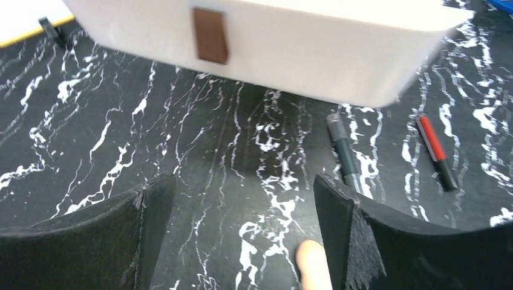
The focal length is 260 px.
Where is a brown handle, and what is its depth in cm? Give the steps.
Position in the image: (210, 34)
Edges: (195, 38), (225, 34)
Span in pixels = √((225 - 195)² + (38 - 34)²) = 30 px
Real span ≈ 2.0 cm
Depth = focal length × real span / span in pixels = 260 × 2.0 / 30 = 17.3 cm
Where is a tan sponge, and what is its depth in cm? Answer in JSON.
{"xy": [313, 263], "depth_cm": 26.2}
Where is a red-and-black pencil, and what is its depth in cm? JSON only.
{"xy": [437, 151], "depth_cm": 33.0}
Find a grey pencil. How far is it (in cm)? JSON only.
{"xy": [343, 153], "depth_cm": 32.8}
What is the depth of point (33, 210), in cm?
31.7
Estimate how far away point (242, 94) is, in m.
0.38
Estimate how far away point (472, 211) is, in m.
0.31
